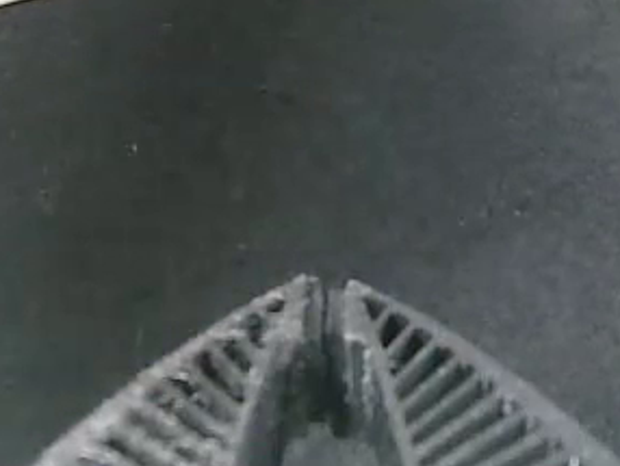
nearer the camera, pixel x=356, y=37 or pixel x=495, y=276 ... pixel x=495, y=276
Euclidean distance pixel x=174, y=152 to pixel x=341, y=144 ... 4.1 cm
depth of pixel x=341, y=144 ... 24.7 cm
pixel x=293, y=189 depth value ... 24.0 cm
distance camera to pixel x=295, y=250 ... 23.1 cm
